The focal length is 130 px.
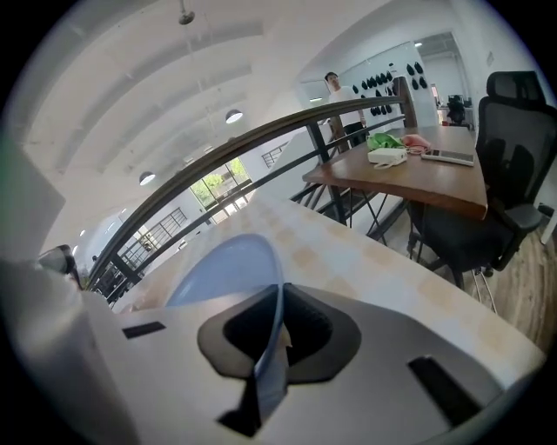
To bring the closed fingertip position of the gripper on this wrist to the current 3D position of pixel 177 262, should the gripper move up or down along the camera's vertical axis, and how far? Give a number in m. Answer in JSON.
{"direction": "down", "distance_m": 0.093}

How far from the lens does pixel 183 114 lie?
9.692 feet

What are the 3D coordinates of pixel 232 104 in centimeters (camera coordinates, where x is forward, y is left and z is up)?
(395.6, 188.3, 453.6)

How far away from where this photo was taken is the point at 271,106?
3.502m

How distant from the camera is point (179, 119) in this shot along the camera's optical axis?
3.069 meters

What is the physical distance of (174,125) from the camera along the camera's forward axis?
316.3 centimetres

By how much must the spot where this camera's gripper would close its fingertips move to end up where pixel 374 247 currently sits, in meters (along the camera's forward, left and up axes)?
(0.032, -0.120, 0.022)

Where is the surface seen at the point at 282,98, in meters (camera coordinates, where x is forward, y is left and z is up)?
(2.933, -0.030, 3.479)

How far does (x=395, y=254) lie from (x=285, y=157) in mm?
2287

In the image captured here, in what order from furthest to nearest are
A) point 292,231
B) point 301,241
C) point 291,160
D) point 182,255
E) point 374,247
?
point 291,160 → point 182,255 → point 292,231 → point 301,241 → point 374,247

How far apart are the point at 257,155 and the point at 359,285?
8.143m

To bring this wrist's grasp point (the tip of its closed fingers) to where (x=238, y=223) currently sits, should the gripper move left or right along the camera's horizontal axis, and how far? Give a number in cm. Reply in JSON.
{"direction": "left", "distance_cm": 13.0}

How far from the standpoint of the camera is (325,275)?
14.3 centimetres

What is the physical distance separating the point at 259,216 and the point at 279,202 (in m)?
0.073

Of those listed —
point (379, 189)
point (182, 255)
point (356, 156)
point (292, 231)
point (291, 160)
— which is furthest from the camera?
point (291, 160)

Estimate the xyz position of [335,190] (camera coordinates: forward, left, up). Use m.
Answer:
(0.814, -0.353, 0.200)

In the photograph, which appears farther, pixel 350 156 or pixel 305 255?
pixel 350 156

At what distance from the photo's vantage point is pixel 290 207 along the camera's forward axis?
13.14 inches

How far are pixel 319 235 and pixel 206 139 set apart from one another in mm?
7206

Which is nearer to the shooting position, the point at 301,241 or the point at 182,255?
the point at 301,241

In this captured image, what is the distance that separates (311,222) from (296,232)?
0.033 metres

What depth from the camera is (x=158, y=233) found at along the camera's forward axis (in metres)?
4.345

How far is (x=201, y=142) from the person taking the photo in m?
5.051

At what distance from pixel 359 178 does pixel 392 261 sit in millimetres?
280

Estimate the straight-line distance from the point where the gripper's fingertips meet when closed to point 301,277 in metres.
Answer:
0.061

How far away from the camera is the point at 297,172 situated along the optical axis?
2263 mm

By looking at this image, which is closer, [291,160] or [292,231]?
[292,231]
